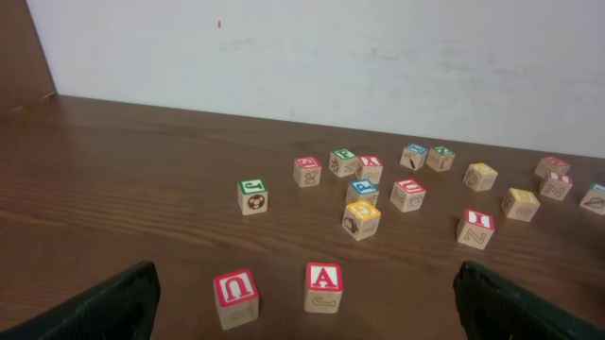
The spot at pixel (x=437, y=244) lies at roughly 35.7cm from the camera.
The spot at pixel (x=248, y=186) lies at roughly 36.8cm from the camera.
The spot at pixel (x=65, y=101) lies at roughly 61.0cm from the camera.
The spot at pixel (x=345, y=271) lies at roughly 31.0cm from the camera.
The spot at pixel (x=41, y=27) lies at roughly 57.3cm from the camera.
The spot at pixel (x=474, y=115) lies at roughly 59.0cm from the camera.
